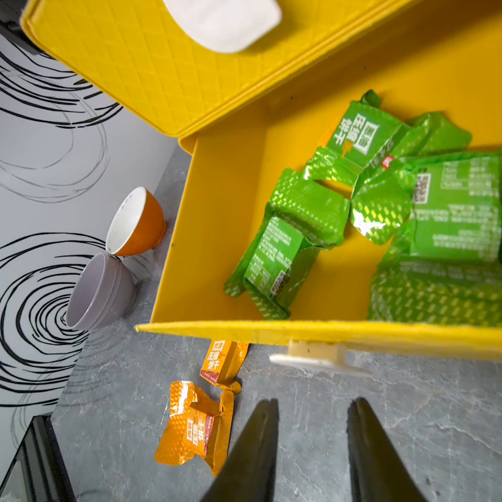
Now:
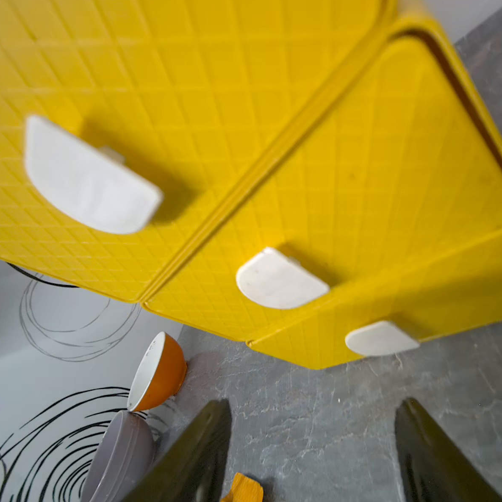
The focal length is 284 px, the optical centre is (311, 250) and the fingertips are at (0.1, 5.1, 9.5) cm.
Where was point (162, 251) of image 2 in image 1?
[231, 83]
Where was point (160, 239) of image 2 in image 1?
[236, 70]
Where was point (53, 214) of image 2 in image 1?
[138, 13]
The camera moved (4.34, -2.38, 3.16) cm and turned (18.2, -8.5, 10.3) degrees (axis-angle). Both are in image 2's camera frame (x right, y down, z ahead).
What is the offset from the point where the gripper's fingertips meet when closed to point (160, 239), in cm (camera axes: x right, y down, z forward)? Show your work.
In image 1: (236, 70)
Lens distortion: small
Corrected for the turn = (236, 70) rotated by (-18.2, 8.5, -10.3) degrees = (267, 191)
Disparity in x = 267 - 160 = 107 px
Pixels from centre = 267 - 311 = -44 px
Depth = (focal length * move right - pixels from centre * move ahead) / disparity = (284 * 4.34 - (-44) * 3.16) / 107 = (1232.56 - (-139.04)) / 107 = 1371.6 / 107 = 12.8 cm
Right of the camera = (x - centre x) * depth / focal length = (160 - 311) * 12.8 / 284 = -6.8 cm
Down from the camera = (y - centre y) * depth / focal length = (239 - 250) * 12.8 / 284 = -0.5 cm
Offset = (right, down, depth) - fingertips = (-6.8, -0.5, 12.8) - (0.1, 5.1, 9.5) = (-6.9, -5.6, 3.3) cm
If I closed now, would that point be between the fingertips? no
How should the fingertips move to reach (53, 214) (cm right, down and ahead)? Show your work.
In image 1: (138, 13)
Lens distortion: small
Corrected for the turn = (138, 13) rotated by (-18.2, 8.5, -10.3) degrees = (190, 170)
Disparity in x = 190 - 53 = 137 px
Pixels from centre = 190 - 311 = -121 px
Depth = (focal length * move right - pixels from centre * move ahead) / disparity = (284 * 4.34 - (-121) * 3.16) / 137 = (1232.56 - (-382.36)) / 137 = 1614.92 / 137 = 11.8 cm
Right of the camera = (x - centre x) * depth / focal length = (53 - 311) * 11.8 / 284 = -10.7 cm
Down from the camera = (y - centre y) * depth / focal length = (214 - 250) * 11.8 / 284 = -1.5 cm
Offset = (right, down, depth) - fingertips = (-10.7, -1.5, 11.8) - (0.1, 5.1, 9.5) = (-10.8, -6.6, 2.3) cm
If I closed now, would that point be between the fingertips? no
